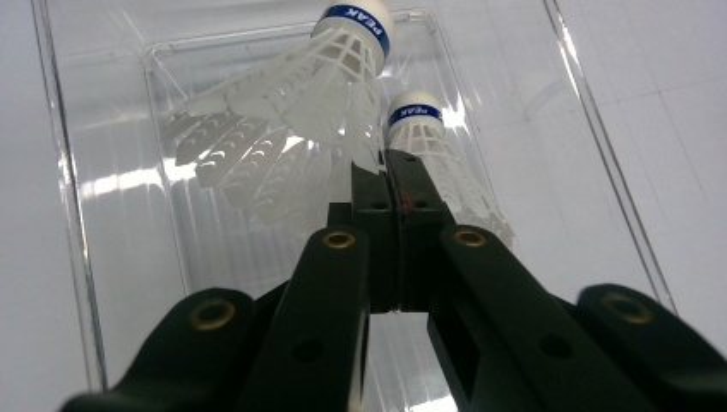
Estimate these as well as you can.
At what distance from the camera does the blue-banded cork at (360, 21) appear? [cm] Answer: I'd estimate 12.8 centimetres.
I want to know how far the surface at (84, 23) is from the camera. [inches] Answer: It's about 7.0 inches away.
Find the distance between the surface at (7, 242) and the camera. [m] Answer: Close to 0.155 metres.
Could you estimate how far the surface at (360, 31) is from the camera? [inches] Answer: That's 5.0 inches.
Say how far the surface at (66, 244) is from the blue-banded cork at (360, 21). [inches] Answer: They're about 6.0 inches apart.
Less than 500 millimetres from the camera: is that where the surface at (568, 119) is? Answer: Yes.
